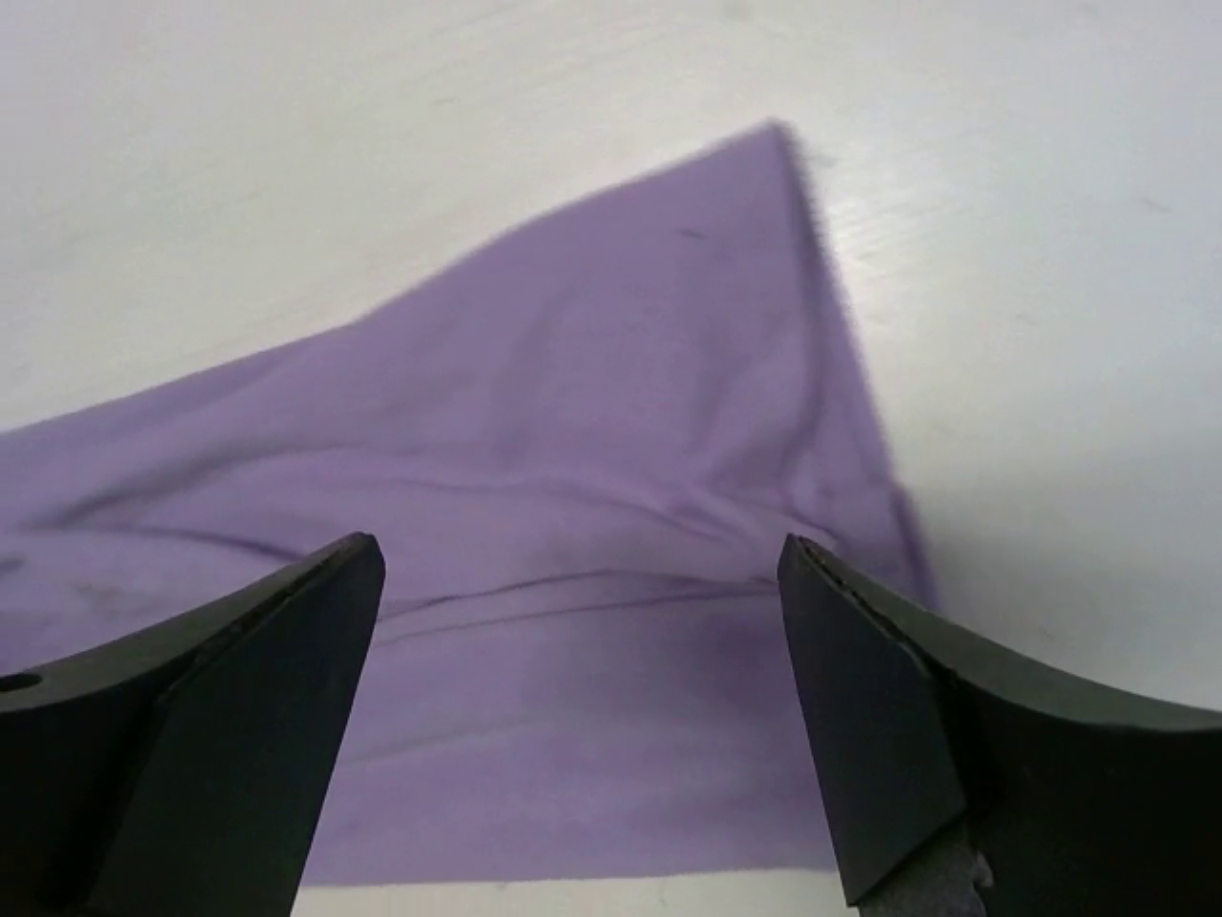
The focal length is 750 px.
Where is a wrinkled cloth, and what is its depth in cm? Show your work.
Pixel: (583, 430)
Opposite edges: (361, 321), (585, 876)
Span in pixels = √((585 - 361)² + (876 - 321)²) = 598 px
Physical span ≈ 21.3 cm
Distance from the camera = focal length × physical span / span in pixels = 750 × 21.3 / 598 = 26.7 cm
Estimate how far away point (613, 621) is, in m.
0.249
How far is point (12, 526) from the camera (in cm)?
32.8
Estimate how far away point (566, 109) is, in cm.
23.6
